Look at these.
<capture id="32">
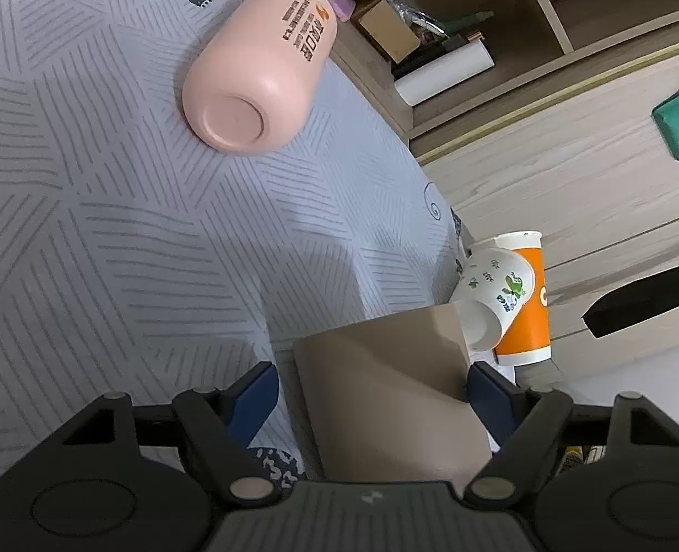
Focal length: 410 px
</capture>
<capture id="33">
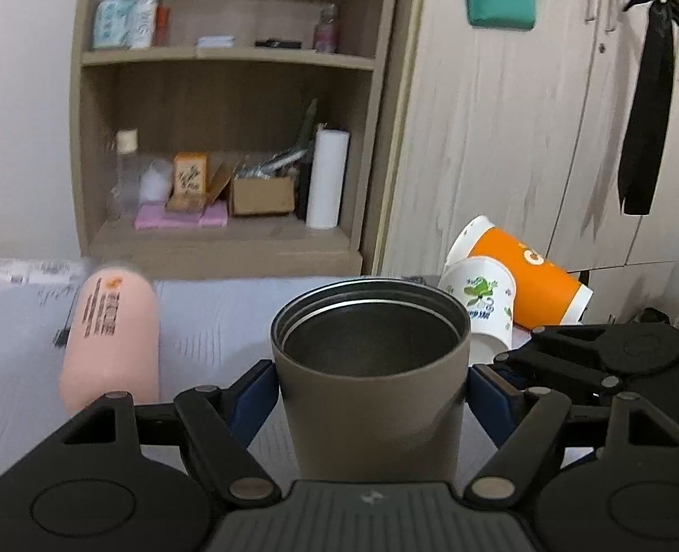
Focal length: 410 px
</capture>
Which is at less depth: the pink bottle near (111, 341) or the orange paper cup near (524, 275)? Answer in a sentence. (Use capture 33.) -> The pink bottle is in front.
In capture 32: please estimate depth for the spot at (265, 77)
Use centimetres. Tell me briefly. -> Roughly 15 cm.
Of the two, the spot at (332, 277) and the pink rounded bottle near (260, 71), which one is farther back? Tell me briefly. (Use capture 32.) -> The spot at (332, 277).
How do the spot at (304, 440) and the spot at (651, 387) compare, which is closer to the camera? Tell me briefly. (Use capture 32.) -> Should be the spot at (304, 440).
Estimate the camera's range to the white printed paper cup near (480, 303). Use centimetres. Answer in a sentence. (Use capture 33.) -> I'd estimate 28 cm.
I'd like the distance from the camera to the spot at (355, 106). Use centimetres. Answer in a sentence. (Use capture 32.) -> That's 33 cm.
